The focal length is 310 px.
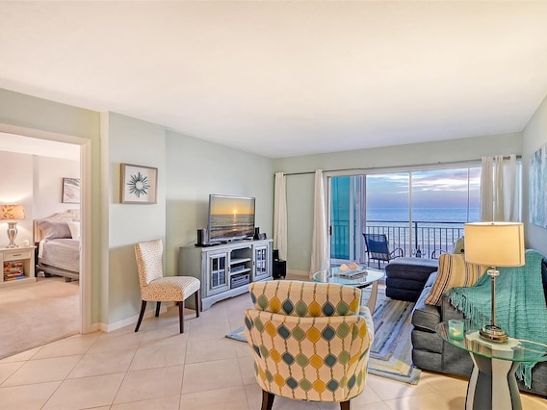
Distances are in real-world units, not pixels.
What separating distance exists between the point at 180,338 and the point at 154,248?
3.55 ft

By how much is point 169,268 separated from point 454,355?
3424mm

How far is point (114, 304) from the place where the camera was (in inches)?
138

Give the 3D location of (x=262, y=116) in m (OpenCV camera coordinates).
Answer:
(-0.13, -1.04, 3.69)

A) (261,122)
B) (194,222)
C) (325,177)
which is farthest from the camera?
(325,177)

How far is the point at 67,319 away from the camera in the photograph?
3.88 m

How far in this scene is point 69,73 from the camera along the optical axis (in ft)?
8.19

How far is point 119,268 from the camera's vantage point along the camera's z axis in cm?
356

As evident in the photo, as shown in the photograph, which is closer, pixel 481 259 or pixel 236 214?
pixel 481 259

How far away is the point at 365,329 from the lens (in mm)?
1733

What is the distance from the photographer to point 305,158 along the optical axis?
630cm

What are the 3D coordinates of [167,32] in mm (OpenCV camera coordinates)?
(-646, -1050, 1910)

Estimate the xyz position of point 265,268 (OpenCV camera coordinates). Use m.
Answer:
(-0.14, 1.09, 5.42)

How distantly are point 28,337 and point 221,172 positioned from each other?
319 centimetres

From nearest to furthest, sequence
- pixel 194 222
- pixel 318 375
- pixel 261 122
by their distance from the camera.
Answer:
pixel 318 375 < pixel 261 122 < pixel 194 222

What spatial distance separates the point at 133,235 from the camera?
3704mm

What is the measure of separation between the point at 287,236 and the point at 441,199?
120 inches

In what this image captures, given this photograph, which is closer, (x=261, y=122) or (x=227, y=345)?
(x=227, y=345)

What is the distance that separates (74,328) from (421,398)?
3.56 metres

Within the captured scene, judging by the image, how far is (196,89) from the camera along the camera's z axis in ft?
9.36

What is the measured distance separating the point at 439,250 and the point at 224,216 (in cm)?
476

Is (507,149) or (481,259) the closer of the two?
(481,259)

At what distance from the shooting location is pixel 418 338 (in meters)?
2.57
